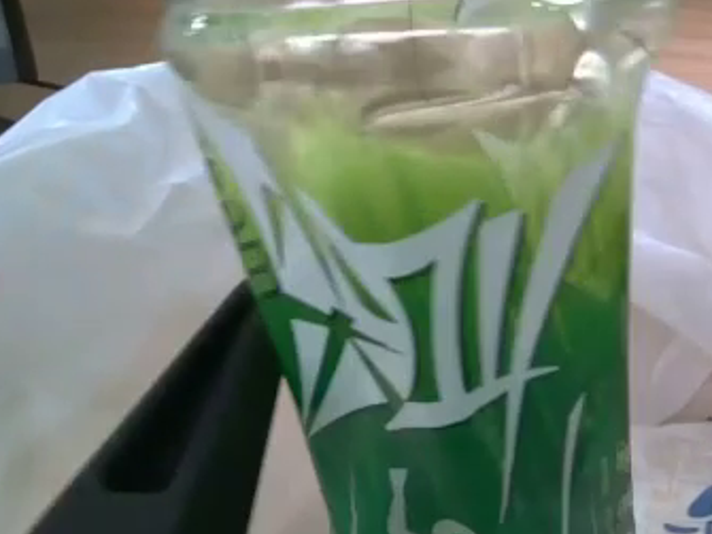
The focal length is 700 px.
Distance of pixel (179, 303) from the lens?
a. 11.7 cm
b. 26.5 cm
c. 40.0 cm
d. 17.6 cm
d
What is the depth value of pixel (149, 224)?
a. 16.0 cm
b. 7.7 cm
a
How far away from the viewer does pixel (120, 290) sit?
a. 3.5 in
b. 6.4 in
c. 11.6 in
b
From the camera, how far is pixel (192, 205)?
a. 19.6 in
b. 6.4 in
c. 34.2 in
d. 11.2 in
b
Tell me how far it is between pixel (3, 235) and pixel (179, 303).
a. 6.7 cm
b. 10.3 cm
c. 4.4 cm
c
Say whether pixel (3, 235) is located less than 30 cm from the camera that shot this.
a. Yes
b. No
a
